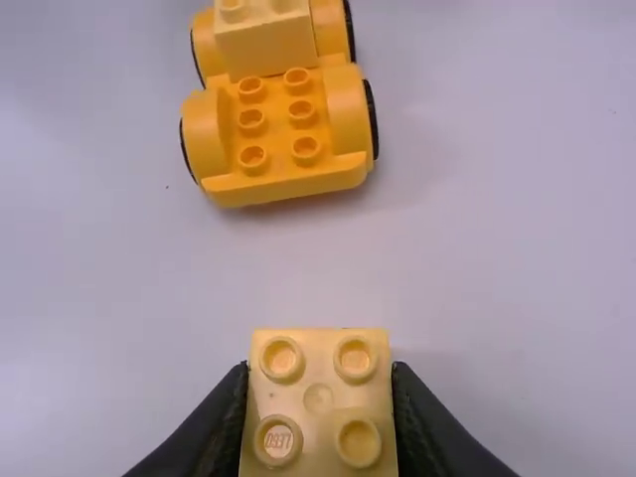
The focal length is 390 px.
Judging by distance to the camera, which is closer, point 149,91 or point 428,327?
point 428,327

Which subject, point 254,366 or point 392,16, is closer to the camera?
point 254,366

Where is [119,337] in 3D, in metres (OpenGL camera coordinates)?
(-0.062, -0.029, -0.120)

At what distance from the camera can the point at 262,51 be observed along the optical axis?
130mm

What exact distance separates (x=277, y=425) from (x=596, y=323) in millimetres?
88

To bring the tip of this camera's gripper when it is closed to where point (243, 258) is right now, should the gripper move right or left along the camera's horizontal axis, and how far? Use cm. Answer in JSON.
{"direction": "left", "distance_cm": 2.5}

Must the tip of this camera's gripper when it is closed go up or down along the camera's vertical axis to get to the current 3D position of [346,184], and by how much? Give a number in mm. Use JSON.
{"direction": "up", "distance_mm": 53}

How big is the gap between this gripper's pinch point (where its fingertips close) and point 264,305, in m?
0.034

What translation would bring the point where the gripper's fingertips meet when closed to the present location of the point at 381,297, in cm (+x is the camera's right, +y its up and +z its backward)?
(1.8, 1.9, -2.0)

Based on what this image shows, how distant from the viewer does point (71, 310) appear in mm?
127

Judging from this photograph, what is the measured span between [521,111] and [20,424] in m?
0.192

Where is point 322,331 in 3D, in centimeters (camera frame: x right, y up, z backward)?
(0.1, -2.1, -9.1)

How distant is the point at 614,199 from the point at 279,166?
0.345 feet

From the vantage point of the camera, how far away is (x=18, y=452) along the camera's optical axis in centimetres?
10.7

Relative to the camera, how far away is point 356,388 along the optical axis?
84mm

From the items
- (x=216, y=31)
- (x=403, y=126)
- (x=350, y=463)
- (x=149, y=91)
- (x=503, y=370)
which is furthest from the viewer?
(x=149, y=91)

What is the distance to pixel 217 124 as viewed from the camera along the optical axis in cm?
11.6

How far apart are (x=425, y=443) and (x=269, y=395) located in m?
0.037

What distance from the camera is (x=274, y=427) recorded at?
3.23 inches

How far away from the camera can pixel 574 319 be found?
10.5 cm

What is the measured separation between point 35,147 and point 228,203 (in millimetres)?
111

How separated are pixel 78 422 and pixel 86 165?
10.1 centimetres

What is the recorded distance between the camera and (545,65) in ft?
0.504

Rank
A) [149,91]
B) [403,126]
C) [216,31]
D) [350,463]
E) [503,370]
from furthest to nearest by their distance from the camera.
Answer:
[149,91] > [403,126] > [216,31] > [503,370] > [350,463]

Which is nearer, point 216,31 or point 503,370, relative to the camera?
point 503,370

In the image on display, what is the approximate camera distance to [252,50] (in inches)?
5.09

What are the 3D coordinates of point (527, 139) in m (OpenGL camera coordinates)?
(0.073, 0.037, -0.137)
